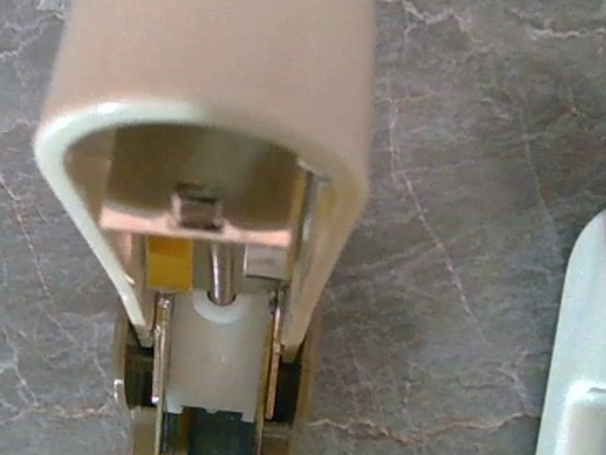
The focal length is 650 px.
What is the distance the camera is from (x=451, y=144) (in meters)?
0.107

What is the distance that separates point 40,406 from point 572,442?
89 mm

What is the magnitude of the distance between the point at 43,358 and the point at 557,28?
0.326 feet

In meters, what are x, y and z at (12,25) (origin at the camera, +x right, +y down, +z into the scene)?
(-0.047, -0.033, 0.100)

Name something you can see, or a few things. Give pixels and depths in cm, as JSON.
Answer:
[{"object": "pink-topped mini stapler", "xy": [206, 57], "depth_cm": 3.8}]

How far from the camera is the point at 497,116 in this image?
4.20 inches

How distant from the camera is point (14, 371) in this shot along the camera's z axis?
0.356 ft

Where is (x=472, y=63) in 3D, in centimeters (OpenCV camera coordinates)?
(2.6, -2.5, 10.5)

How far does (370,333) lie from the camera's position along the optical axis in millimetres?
111

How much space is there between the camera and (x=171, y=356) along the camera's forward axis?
3.43 inches

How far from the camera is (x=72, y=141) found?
4.3 centimetres

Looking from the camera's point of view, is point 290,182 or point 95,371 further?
point 95,371

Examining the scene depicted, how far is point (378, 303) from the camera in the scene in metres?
0.110

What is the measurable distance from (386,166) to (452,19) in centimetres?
2.4

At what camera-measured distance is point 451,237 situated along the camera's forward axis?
109 millimetres

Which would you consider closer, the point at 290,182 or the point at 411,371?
the point at 290,182

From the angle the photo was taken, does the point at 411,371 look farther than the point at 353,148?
Yes

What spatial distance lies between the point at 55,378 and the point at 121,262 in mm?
57
